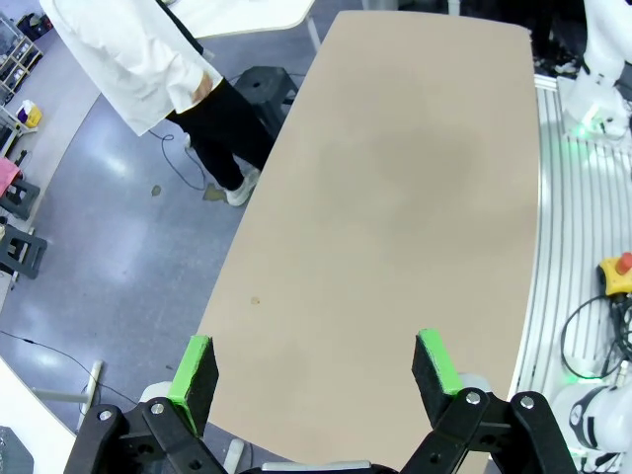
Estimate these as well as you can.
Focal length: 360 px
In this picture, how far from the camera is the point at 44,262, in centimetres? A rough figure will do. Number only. 228
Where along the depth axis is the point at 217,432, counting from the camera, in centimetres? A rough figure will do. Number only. 147
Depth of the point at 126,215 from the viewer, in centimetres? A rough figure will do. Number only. 214
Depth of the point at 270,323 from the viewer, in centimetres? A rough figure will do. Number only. 66
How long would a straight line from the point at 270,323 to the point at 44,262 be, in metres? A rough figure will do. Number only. 2.61
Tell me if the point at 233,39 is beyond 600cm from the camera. no
